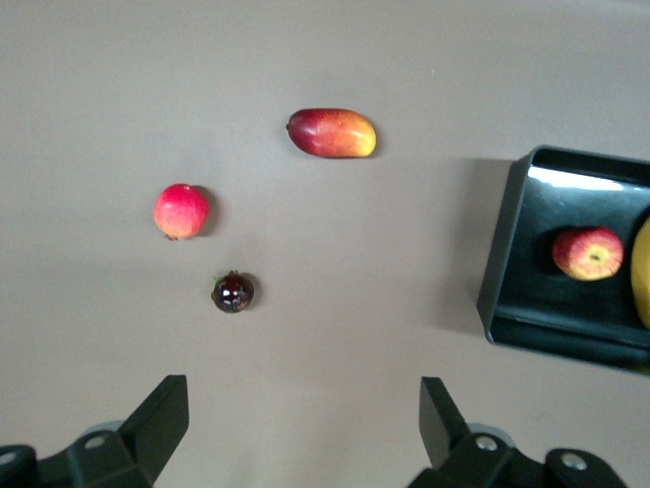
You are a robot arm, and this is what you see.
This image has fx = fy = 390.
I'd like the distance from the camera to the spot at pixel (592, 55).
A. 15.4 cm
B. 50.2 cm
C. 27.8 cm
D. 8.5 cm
B.

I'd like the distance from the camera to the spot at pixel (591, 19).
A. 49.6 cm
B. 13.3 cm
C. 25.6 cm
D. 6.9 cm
A.

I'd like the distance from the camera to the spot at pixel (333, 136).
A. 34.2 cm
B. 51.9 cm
B.

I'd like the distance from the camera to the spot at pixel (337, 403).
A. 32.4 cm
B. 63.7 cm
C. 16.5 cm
B.

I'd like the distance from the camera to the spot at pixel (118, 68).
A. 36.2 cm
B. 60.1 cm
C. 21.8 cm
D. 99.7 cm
B.

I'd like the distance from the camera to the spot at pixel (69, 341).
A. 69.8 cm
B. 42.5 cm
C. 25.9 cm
A.

